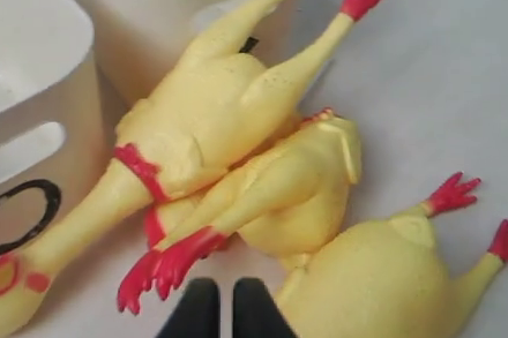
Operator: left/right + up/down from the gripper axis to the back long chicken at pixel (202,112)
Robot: Left by 0.015 m and down by 0.027 m
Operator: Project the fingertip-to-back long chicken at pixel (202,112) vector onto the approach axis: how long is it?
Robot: 0.266 m
